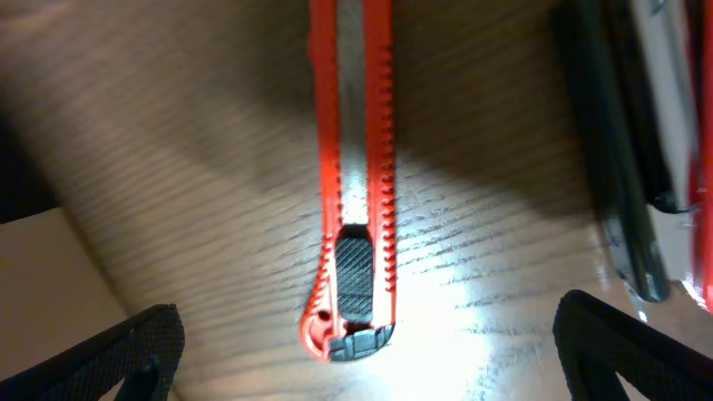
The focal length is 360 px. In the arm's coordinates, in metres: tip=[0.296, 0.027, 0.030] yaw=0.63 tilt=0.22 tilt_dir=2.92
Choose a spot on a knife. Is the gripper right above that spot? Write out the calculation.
Knife: pixel (351, 201)
Spot straight below the gripper: (369, 264)
Offset right in the image ≈ -0.008 m
Offset up in the image ≈ 0.023 m
Image right, in the arm's axes = (cos(yaw), sin(yaw)) = (cos(0.63), sin(0.63)) = (0.808, 0.589)
Image up, in the arm's axes = (-sin(yaw), cos(yaw)) = (-0.589, 0.808)
Move = offset right × image right + offset up × image up = -0.008 × (0.808, 0.589) + 0.023 × (-0.589, 0.808) = (-0.020, 0.014) m
Target = tip + move = (0.296, 0.027) + (-0.020, 0.014) = (0.276, 0.041) m
Length of the move = √((-0.020)² + 0.014²) = 0.024 m
Lined up (within 0.02 m)? 0.024 ≥ 0.02, so no
